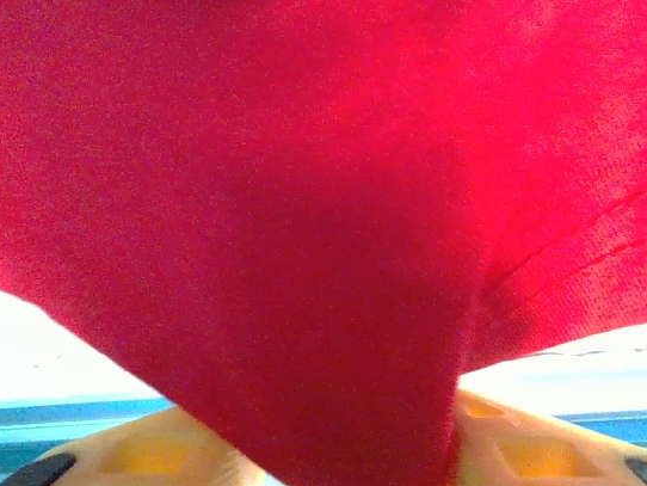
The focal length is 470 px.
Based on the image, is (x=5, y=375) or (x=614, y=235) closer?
(x=614, y=235)

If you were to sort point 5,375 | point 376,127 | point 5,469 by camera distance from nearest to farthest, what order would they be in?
point 376,127
point 5,375
point 5,469

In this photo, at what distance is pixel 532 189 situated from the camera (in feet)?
0.218

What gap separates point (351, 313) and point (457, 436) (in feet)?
0.087

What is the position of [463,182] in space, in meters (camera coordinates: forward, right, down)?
(0.065, 0.020, -0.009)

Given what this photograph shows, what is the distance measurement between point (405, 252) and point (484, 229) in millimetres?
12

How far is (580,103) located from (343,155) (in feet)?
0.105

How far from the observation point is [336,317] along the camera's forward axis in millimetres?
71

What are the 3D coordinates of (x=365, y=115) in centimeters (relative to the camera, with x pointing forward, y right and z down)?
(6.1, 0.6, -1.7)

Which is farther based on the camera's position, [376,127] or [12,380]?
[12,380]

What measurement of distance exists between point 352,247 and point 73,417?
0.111 metres

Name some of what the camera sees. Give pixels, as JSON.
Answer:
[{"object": "red cloth", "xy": [318, 191]}]

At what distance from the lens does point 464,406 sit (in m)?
0.079

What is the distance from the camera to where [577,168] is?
0.211 feet

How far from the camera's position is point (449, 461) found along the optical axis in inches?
3.05

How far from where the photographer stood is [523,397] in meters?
0.105

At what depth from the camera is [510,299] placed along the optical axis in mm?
75

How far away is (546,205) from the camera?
0.068 metres
